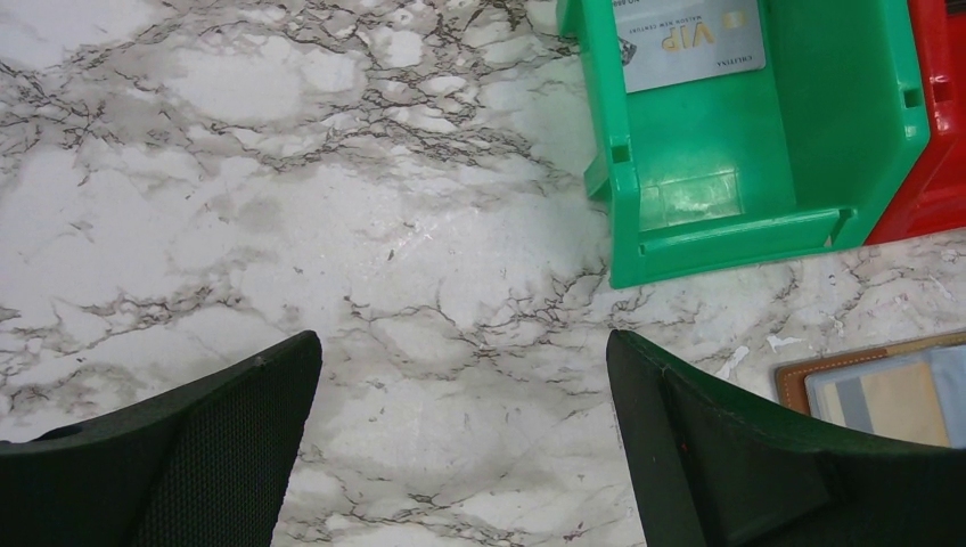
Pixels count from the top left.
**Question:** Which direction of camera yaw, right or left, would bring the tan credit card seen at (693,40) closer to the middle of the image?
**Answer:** right

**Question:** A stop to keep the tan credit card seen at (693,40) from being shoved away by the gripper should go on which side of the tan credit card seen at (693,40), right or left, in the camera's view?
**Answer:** right

